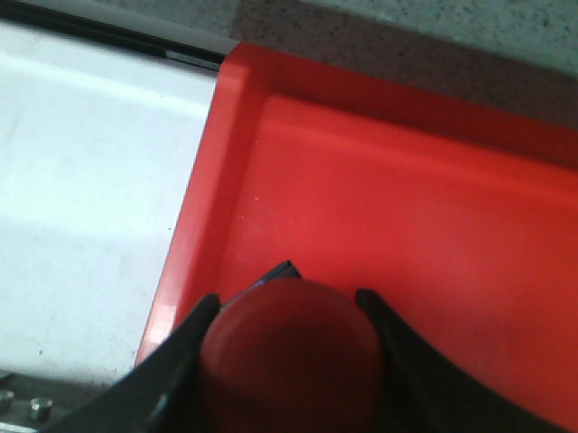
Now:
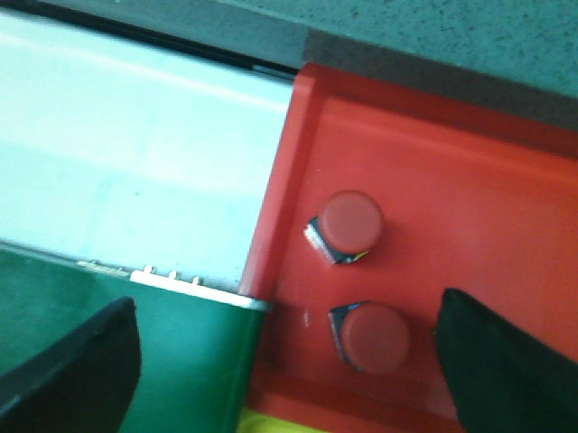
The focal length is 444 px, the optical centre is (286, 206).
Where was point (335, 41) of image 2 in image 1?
[269, 2]
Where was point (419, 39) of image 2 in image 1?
[399, 0]
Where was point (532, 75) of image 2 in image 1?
[564, 56]
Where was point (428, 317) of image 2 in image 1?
hidden
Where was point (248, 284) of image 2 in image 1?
hidden
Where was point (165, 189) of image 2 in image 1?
[26, 232]
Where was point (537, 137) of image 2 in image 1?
[551, 149]
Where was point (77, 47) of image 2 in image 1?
out of view
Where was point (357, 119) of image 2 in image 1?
[309, 127]
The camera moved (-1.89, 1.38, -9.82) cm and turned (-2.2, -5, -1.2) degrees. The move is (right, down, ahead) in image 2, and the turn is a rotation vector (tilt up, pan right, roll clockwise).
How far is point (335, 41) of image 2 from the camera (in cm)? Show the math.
In image 1: (269, 2)
Lens distortion: small
Corrected for the turn = (269, 2) rotated by (2.2, 5, 1.2) degrees = (312, -19)
Parallax in y = -19 - 41 = -60 px
Pixels from centre = -19 - 206 = -225 px
Depth = (focal length * move down - pixels from centre * move ahead) / parallax = (444 * 1.38 - (-225) * (-9.82)) / (-60) = (612.72 - 2209.5) / (-60) = -1596.78 / (-60) = 26.6 cm
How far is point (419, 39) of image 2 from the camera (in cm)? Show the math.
In image 1: (399, 0)
Lens distortion: small
Corrected for the turn = (399, 0) rotated by (2.2, 5, 1.2) degrees = (449, -24)
Parallax in y = -24 - 39 = -63 px
Pixels from centre = -24 - 206 = -230 px
Depth = (focal length * move down - pixels from centre * move ahead) / parallax = (444 * 1.38 - (-230) * (-9.82)) / (-63) = (612.72 - 2258.6) / (-63) = -1645.88 / (-63) = 26.1 cm
